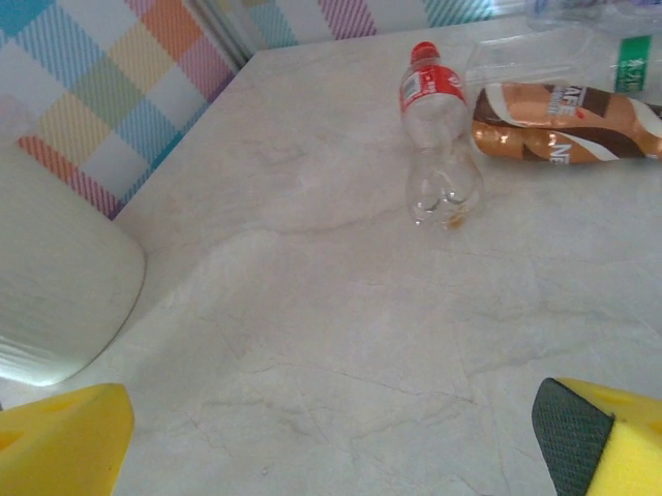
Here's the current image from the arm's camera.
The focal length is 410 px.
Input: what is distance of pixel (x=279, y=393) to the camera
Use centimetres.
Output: 33.6 centimetres.
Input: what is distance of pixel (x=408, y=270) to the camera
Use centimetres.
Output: 34.4 centimetres.
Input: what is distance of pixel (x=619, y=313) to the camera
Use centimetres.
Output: 25.3 centimetres.
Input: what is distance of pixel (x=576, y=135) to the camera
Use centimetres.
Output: 29.1 centimetres.
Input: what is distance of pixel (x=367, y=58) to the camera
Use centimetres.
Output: 57.4 centimetres.
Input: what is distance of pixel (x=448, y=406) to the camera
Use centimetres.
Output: 27.0 centimetres.
